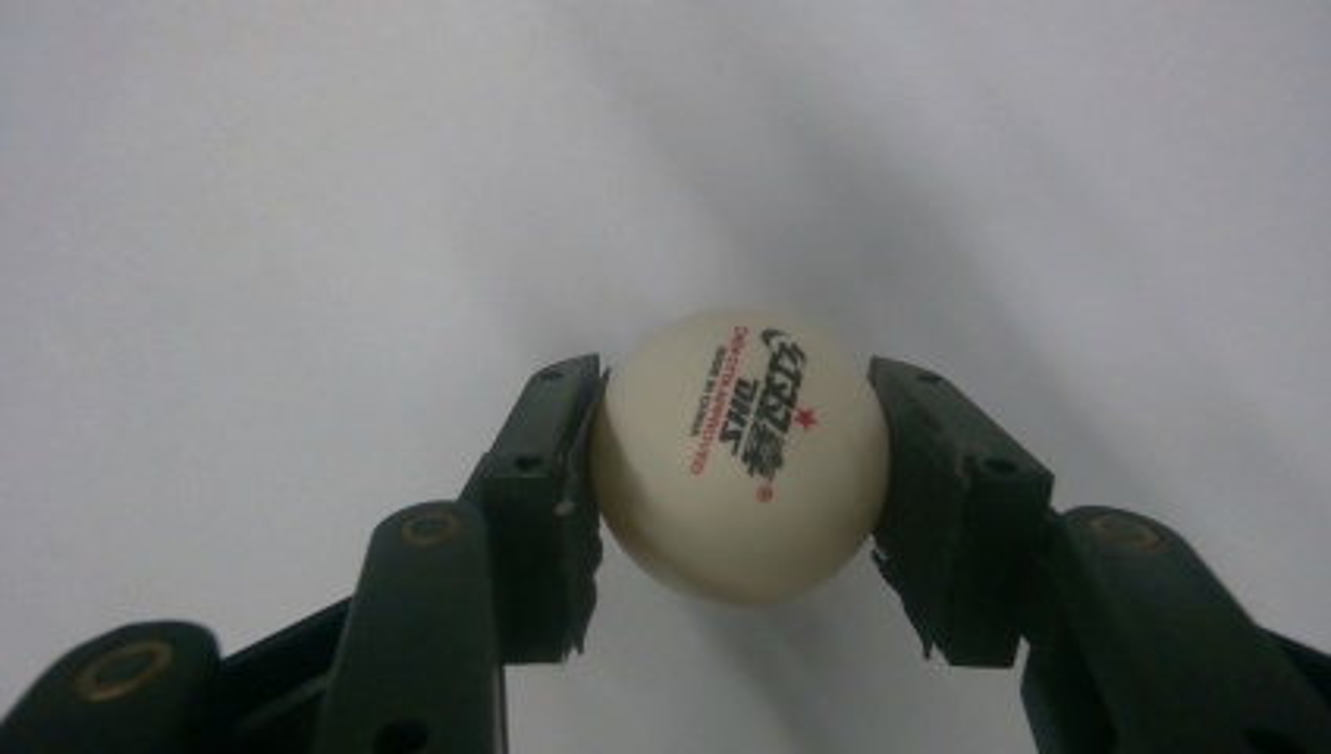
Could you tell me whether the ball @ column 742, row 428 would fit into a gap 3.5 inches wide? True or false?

True.

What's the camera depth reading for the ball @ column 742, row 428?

3.2 inches.

